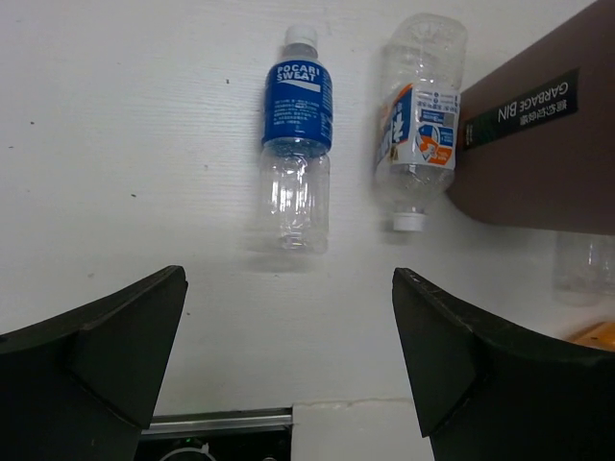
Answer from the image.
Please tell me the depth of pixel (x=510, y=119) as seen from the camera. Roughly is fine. Pixel (x=510, y=119) sits about 28 cm away.
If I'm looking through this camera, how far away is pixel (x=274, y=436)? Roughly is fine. 37 cm or so.
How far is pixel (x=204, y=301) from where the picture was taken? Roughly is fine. 36 cm from the camera.
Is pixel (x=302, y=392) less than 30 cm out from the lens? No.
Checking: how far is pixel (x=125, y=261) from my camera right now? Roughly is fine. It's about 35 cm away.
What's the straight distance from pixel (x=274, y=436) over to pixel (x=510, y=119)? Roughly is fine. roughly 35 cm
